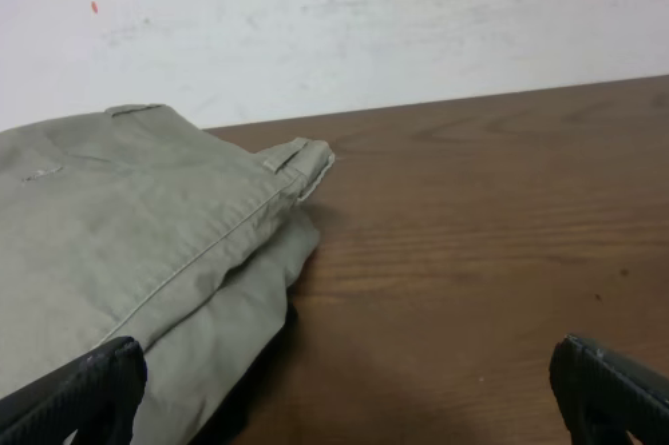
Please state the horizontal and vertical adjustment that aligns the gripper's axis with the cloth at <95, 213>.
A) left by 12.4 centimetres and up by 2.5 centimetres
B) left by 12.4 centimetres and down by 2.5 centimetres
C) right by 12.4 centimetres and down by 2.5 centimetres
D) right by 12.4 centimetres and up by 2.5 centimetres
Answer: B
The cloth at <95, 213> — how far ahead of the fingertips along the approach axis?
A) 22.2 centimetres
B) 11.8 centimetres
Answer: B
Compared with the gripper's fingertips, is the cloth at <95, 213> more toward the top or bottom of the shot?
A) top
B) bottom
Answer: A
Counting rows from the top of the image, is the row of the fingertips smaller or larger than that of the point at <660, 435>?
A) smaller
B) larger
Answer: A
